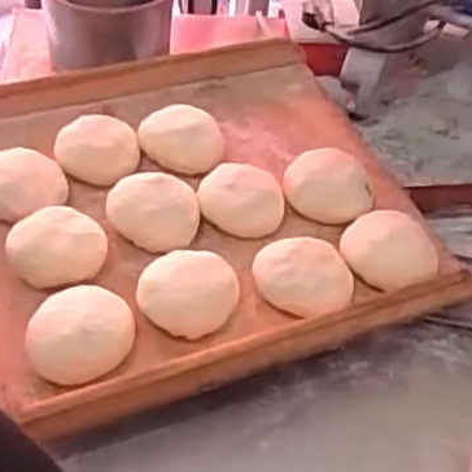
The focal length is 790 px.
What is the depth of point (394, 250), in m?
0.631
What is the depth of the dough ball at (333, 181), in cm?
71.1
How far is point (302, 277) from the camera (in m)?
0.619
